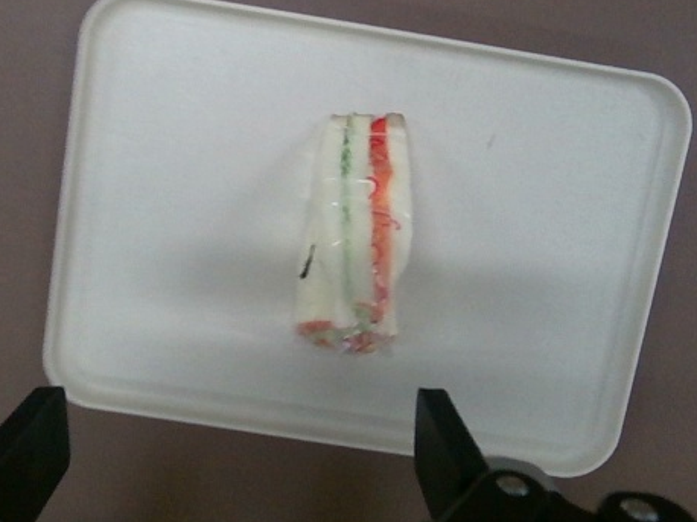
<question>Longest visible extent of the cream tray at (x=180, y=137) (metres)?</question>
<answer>It's about 0.386 metres long.</answer>
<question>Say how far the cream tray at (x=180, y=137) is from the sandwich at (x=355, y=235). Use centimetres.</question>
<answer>My estimate is 12.5 centimetres.</answer>
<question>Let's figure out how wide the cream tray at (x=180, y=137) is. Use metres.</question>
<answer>0.270 metres or so.</answer>
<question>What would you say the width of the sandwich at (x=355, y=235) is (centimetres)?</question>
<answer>Something like 6.5 centimetres.</answer>
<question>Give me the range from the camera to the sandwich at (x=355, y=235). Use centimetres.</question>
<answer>Roughly 34.3 centimetres.</answer>
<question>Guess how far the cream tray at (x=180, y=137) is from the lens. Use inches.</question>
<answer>Somewhere near 14.5 inches.</answer>
